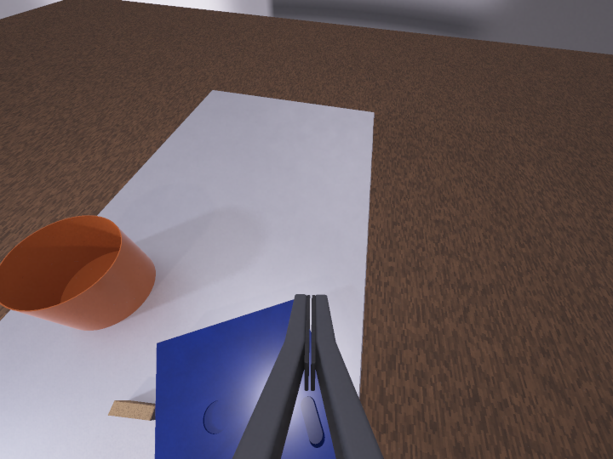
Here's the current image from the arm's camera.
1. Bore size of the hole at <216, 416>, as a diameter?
Around 0.03 m
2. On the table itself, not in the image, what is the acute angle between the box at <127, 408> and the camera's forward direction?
Around 88°
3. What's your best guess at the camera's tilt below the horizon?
Around 55°
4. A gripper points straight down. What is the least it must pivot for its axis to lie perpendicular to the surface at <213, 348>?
Around 0°
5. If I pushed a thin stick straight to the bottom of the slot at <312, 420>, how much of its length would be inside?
Around 0.03 m
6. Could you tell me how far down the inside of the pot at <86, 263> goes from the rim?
Around 0.11 m
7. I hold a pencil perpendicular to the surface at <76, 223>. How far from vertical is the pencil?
Around 89°
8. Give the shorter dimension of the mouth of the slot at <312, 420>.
Around 0.02 m
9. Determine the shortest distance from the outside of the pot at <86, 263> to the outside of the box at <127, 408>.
Around 0.12 m
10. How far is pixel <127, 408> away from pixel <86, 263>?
Around 0.29 m
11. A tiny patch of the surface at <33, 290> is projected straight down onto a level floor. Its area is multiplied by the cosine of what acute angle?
Around 89°
